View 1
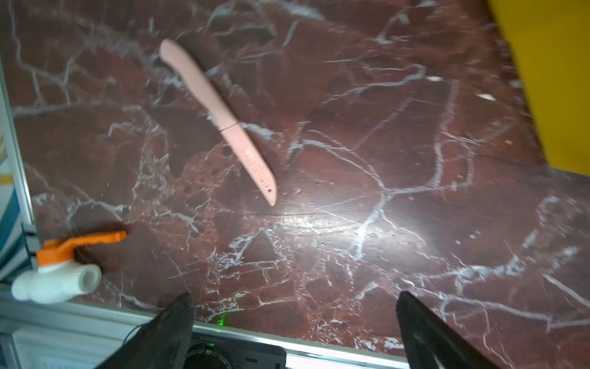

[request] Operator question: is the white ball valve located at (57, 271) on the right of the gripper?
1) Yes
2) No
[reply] 2) No
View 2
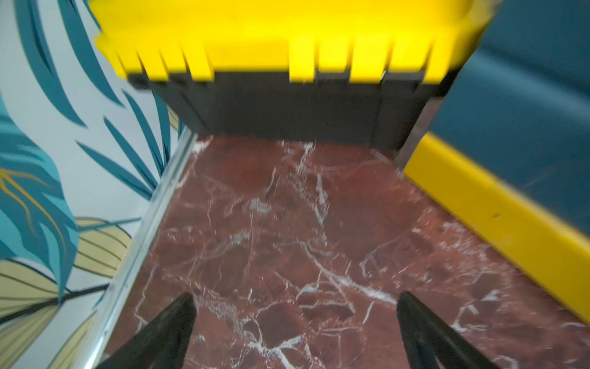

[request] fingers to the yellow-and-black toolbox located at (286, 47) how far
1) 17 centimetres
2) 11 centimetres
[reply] 1) 17 centimetres
